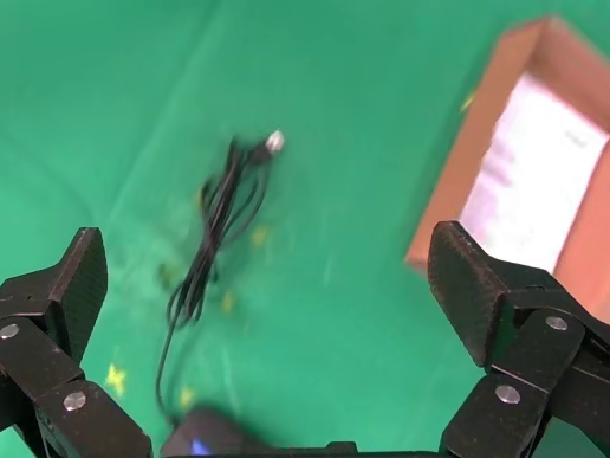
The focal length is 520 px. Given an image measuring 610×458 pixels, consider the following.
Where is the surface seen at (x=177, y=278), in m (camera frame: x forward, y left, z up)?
(0.401, 0.102, -0.039)

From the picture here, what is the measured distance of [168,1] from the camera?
1.293 feet

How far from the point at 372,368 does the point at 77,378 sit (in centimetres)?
42.6

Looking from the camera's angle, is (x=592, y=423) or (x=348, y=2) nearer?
(x=592, y=423)

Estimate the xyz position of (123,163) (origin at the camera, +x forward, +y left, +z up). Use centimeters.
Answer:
(38.0, 14.0, 5.0)

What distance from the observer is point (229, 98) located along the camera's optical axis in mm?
419

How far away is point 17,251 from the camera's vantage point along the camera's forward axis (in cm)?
34.5

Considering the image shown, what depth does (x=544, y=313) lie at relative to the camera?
0.111 metres

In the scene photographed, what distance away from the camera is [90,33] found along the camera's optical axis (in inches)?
14.43

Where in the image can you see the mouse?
(207, 439)

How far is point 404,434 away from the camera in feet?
1.654

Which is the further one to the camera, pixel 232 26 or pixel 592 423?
pixel 232 26

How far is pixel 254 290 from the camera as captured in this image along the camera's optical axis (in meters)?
0.432

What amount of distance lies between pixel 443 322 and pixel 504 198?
135 millimetres

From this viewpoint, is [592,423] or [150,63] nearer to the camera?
[592,423]

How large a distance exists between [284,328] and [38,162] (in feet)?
0.782

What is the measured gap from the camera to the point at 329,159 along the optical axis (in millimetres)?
463
